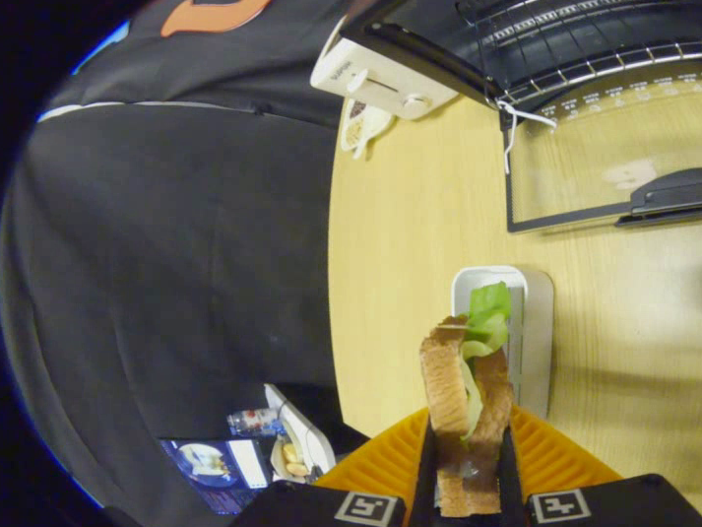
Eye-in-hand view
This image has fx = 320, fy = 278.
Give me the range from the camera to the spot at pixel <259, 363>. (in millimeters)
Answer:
Looks like 1076 mm.
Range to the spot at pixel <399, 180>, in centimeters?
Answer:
43.1 cm.
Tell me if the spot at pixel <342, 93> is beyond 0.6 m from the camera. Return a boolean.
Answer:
False
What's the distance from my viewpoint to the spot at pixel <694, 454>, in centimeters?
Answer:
Approximately 7.4 cm.
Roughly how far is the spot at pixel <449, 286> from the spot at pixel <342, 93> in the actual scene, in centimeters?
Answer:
I get 28.3 cm.
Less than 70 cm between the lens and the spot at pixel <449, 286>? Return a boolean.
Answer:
True
